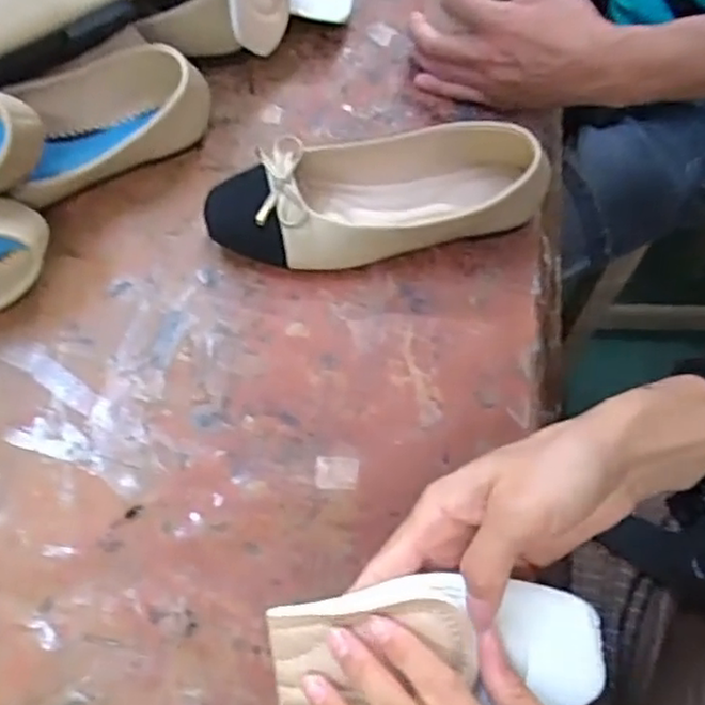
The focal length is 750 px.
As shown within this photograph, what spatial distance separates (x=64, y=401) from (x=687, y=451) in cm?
37.0

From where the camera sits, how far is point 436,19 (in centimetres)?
58.9

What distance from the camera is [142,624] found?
424 millimetres

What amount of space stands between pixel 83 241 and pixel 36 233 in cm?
5.7

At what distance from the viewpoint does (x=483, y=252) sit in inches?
21.84

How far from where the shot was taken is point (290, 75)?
629 mm

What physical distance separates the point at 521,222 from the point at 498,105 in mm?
125

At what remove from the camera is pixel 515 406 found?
49.4cm

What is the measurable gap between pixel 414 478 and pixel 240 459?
11.0 cm

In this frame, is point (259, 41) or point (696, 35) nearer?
point (696, 35)

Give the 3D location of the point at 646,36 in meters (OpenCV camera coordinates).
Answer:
(0.202, -0.220, 0.535)

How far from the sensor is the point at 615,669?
470mm

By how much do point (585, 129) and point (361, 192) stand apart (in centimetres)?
30.4

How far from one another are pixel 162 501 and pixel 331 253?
0.206m

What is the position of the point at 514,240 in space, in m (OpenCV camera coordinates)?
(0.117, -0.082, 0.560)

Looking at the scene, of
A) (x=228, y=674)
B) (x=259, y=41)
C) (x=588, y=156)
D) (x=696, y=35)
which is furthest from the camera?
(x=588, y=156)

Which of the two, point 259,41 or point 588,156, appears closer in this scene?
point 259,41

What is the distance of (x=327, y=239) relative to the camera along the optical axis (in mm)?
523

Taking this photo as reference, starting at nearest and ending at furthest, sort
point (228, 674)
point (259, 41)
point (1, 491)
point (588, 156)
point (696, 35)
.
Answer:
point (228, 674) → point (1, 491) → point (696, 35) → point (259, 41) → point (588, 156)

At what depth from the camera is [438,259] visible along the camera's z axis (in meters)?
0.545

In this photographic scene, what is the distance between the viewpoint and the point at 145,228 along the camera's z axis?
55.3cm

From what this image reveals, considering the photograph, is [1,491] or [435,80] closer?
[1,491]

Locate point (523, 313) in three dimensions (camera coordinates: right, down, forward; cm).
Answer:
(11.7, -2.8, 53.2)
